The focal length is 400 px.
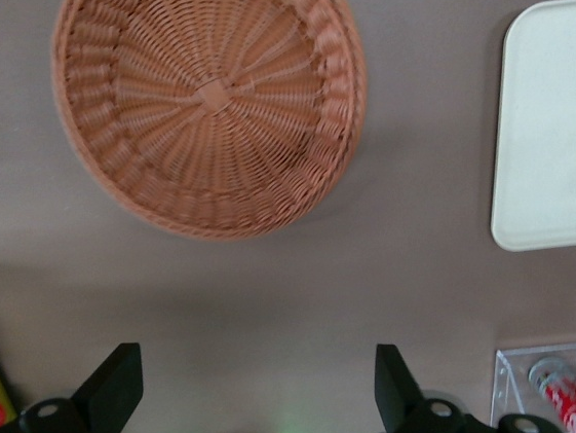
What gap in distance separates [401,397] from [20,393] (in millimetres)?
670

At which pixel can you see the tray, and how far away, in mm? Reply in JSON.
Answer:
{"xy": [561, 124], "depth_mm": 432}

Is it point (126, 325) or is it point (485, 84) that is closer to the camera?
point (485, 84)

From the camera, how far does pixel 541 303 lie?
1.692ft

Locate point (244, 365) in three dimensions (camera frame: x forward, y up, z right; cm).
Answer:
(56.0, -21.1, -6.1)

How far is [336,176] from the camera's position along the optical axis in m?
0.398

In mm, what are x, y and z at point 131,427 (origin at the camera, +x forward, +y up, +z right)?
(606, -324, -240)

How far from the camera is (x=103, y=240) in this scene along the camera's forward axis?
49.2 cm

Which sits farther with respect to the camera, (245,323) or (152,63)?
(245,323)

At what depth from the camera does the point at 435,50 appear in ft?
1.346

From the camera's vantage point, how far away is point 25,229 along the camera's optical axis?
489 millimetres

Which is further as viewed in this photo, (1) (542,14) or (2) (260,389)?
(2) (260,389)

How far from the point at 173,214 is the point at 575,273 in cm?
50.0

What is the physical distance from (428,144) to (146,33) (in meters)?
0.318

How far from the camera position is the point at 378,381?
0.463ft

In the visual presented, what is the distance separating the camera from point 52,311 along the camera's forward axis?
532mm

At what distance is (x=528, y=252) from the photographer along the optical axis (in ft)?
1.608

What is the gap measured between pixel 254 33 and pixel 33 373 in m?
0.555
